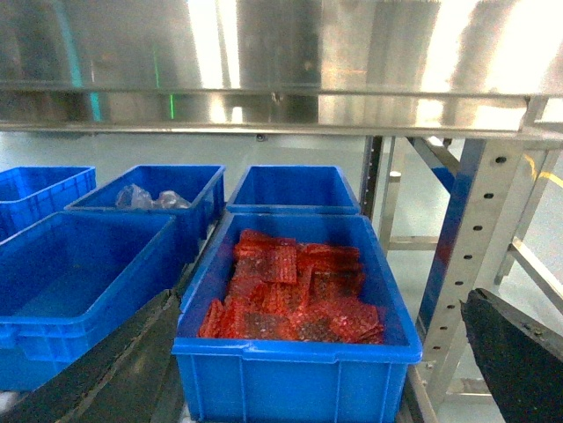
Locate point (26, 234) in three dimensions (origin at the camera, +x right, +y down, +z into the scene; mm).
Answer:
(-584, 35, 790)

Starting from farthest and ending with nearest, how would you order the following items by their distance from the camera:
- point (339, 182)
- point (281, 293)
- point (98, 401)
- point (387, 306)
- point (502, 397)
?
1. point (339, 182)
2. point (281, 293)
3. point (387, 306)
4. point (502, 397)
5. point (98, 401)

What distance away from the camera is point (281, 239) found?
86.2 centimetres

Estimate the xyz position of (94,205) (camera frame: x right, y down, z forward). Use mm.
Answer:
(-556, -39, 1020)

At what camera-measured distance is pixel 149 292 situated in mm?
739

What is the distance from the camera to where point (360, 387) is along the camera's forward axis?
48.9cm

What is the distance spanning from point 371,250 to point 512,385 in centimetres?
66.9

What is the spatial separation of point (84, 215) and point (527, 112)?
3.103 feet

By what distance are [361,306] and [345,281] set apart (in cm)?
15.5

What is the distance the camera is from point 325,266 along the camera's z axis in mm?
806

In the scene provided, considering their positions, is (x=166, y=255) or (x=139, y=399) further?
(x=166, y=255)

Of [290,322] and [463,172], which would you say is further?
[290,322]

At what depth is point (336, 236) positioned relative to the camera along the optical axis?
0.902m

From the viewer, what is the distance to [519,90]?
0.835 feet

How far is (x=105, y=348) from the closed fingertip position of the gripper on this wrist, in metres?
0.055

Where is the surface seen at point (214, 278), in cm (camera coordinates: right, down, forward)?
(-13.9, 11.3, 67.7)

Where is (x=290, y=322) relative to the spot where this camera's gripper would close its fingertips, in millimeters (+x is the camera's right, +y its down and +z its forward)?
(-2, 160, 521)

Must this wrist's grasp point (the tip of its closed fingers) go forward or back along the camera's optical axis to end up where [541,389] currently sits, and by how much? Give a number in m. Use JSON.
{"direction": "back", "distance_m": 0.027}

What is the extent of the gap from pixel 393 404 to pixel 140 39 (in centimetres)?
53.4

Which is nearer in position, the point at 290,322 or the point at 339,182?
the point at 290,322

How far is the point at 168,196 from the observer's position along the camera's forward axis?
127.2 centimetres

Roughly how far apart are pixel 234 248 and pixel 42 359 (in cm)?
42.5

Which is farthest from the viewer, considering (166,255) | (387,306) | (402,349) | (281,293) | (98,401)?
(166,255)

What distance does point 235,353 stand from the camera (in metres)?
0.461

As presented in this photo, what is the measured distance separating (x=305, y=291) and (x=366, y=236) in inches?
8.12

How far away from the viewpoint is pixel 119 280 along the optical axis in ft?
1.993

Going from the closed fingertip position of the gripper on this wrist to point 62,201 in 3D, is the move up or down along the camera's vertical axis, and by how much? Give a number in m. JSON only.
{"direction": "up", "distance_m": 0.083}
